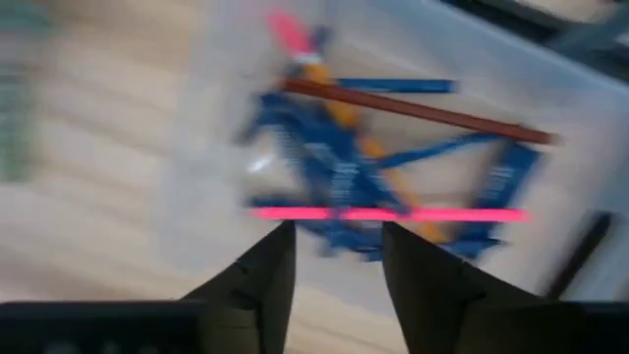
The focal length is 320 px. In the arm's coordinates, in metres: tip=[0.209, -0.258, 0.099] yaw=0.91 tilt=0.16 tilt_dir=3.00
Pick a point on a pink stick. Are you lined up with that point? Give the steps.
Pink stick: pixel (496, 215)
Where the gripper would land: (340, 177)
Gap right in the image ≈ 0.096 m
Gap up in the image ≈ -0.022 m
Image right, in the arm's axes = (cos(yaw), sin(yaw)) = (cos(0.91), sin(0.91)) = (0.614, 0.790)
Image up, in the arm's axes = (-sin(yaw), cos(yaw)) = (-0.790, 0.614)
Move = gap right × image right + gap up × image up = 0.096 × (0.614, 0.790) + (-0.022) × (-0.790, 0.614) = (0.076, 0.062) m
Target = tip + move = (0.209, -0.258) + (0.076, 0.062) = (0.285, -0.196) m
Distance to move = √(0.076² + 0.062²) = 0.098 m
Lined up (within 0.02 m)? 0.098 ≥ 0.02, so no
